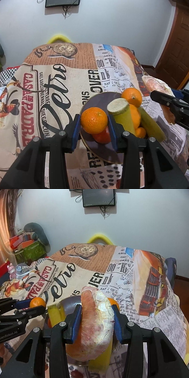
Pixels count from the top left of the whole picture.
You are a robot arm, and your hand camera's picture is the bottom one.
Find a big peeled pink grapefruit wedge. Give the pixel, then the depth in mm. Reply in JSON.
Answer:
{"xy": [95, 322], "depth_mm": 90}

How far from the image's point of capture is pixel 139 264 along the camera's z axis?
358 mm

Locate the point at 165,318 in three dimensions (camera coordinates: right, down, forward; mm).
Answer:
(213, 102, 192)

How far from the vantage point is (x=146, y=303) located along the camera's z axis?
0.243 m

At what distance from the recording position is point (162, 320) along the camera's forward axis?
0.622 ft

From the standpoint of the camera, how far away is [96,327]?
86 mm

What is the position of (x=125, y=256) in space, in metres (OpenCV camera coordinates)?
(0.155, -0.134, 0.414)

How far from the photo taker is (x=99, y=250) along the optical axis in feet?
1.577

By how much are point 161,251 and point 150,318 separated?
1.254 meters

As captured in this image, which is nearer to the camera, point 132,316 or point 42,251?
point 132,316

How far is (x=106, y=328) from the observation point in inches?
3.32

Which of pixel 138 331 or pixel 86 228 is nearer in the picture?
pixel 138 331

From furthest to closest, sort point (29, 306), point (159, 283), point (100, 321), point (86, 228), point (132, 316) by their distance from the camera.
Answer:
1. point (86, 228)
2. point (159, 283)
3. point (132, 316)
4. point (29, 306)
5. point (100, 321)

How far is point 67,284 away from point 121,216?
1.074m

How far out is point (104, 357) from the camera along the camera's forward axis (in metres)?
0.119

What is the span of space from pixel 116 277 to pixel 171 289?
0.267 m

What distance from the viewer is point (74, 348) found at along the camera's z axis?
0.076 metres

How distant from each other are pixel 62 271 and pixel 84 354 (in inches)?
13.72
